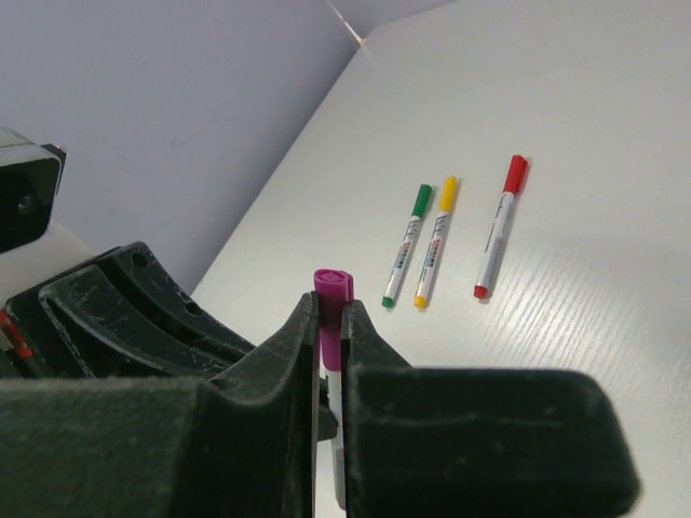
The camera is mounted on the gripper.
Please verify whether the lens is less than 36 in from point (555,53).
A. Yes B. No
A.
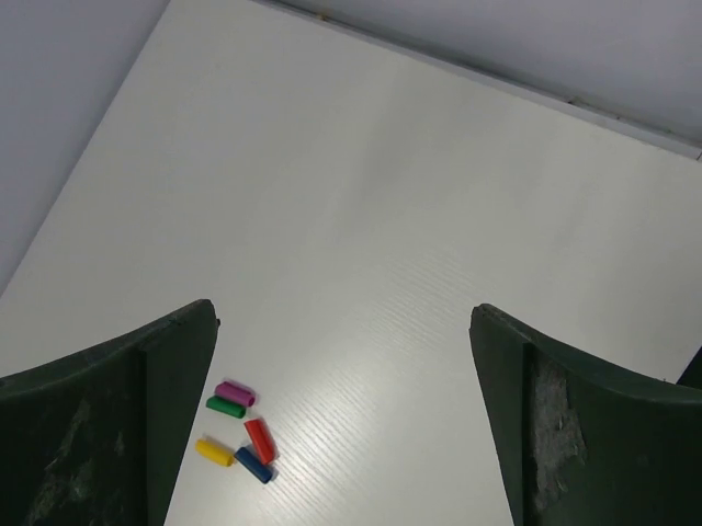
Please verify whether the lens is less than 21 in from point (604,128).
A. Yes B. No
A.
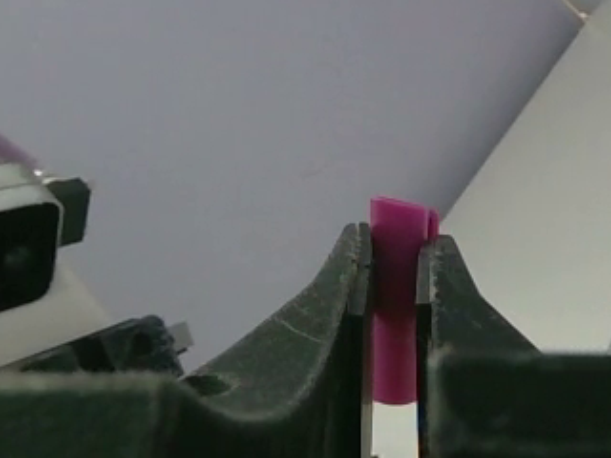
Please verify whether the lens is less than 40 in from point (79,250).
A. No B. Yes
B.
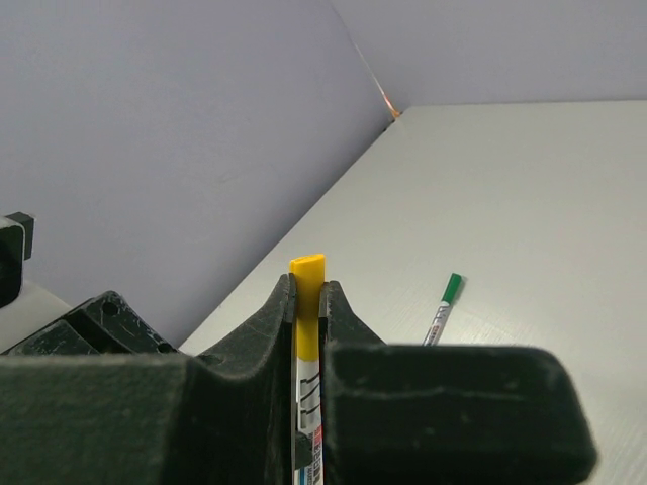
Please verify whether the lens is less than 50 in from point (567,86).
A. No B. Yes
B.
